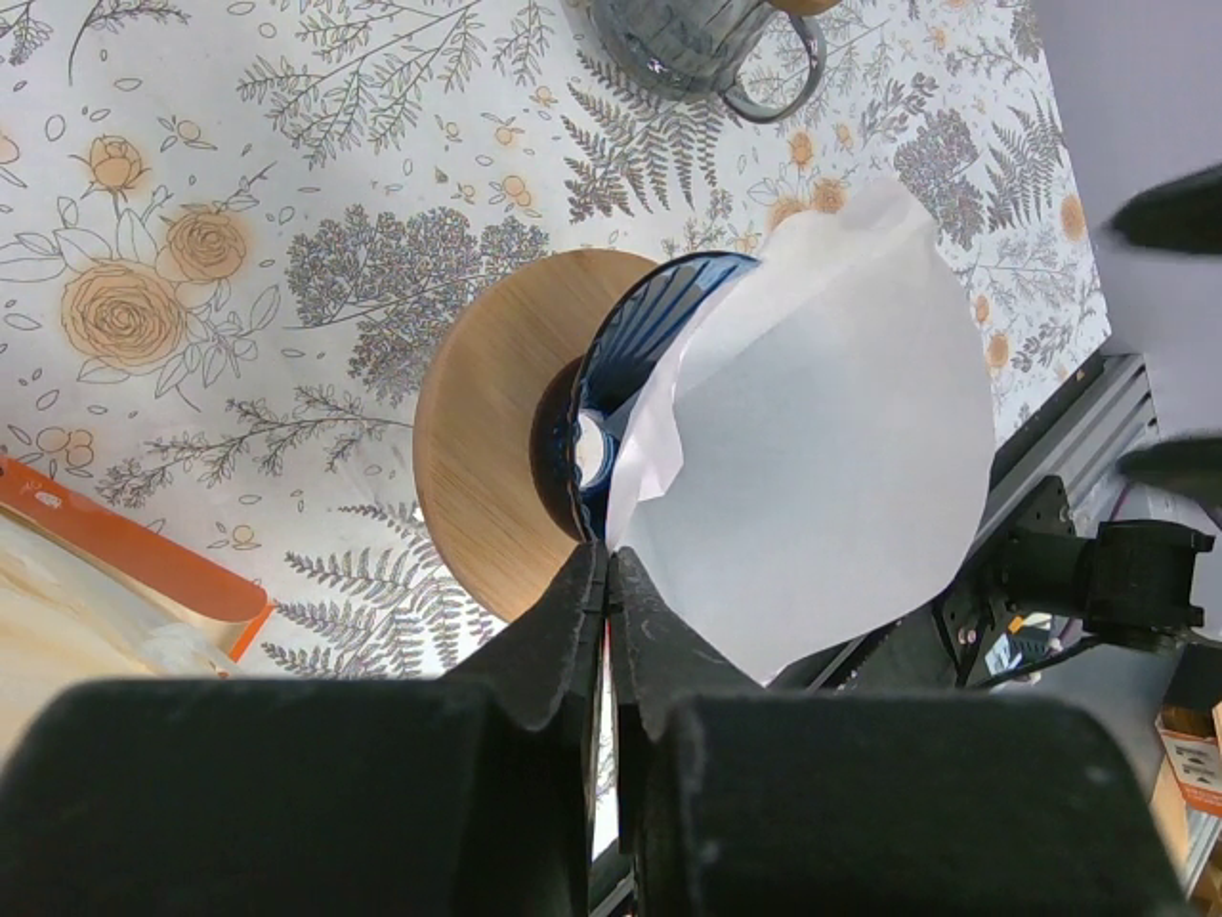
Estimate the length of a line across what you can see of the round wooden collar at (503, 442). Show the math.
Physical size ≈ 9.6 cm
Edge pixels: (463, 585), (558, 255)
Apparent size = √((558 - 463)² + (585 - 255)²) = 343 px
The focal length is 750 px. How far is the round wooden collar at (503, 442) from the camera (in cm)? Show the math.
Depth = focal length · physical size / apparent size = 750 · 9.6 / 343 = 21.0 cm
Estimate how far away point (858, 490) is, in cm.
18.5
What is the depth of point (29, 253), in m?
0.260
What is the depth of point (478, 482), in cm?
20.1
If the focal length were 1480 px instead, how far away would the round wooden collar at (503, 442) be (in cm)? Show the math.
Depth = focal length · physical size / apparent size = 1480 · 9.6 / 343 = 41.4 cm
